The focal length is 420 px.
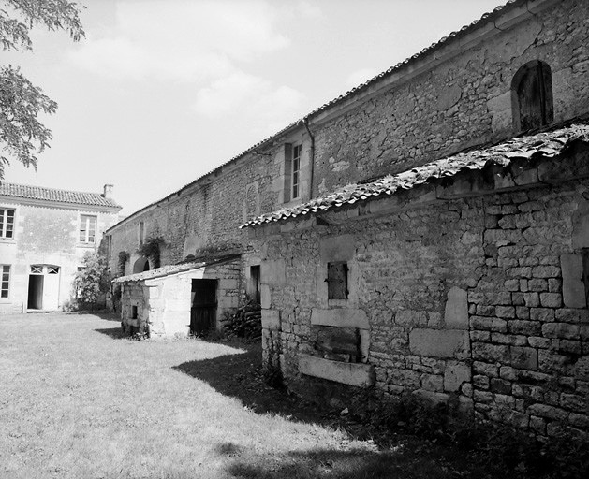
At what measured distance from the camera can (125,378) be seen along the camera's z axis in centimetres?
722

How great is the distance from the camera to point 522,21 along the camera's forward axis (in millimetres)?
6078

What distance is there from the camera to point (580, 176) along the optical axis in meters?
3.35

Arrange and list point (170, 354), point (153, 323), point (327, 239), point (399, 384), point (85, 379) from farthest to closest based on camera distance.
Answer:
point (153, 323) → point (170, 354) → point (85, 379) → point (327, 239) → point (399, 384)

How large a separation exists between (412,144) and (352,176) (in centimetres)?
159

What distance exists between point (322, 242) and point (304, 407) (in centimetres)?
223

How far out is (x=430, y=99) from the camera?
24.1ft

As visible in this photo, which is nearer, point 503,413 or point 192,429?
point 503,413

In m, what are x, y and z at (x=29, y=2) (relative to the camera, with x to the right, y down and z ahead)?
(-3.62, -3.24, 5.76)

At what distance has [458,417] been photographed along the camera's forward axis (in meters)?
4.13

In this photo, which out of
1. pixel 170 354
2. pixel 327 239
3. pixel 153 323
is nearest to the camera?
pixel 327 239

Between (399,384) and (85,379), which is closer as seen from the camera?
(399,384)

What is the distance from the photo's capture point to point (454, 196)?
417 cm

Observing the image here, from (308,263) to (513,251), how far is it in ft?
9.50

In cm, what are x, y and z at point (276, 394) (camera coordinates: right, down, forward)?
(-26, 228, 621)

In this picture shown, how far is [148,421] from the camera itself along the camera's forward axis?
5.06 m

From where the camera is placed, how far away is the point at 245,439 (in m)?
4.50

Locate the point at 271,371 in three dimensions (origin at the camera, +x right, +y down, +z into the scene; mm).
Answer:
(-367, 2079, 6621)

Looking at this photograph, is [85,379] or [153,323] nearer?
[85,379]

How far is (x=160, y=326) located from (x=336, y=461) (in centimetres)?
873

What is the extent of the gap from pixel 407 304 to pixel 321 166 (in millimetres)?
5625

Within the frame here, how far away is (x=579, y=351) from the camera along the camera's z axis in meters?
3.46

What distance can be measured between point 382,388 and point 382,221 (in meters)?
1.97
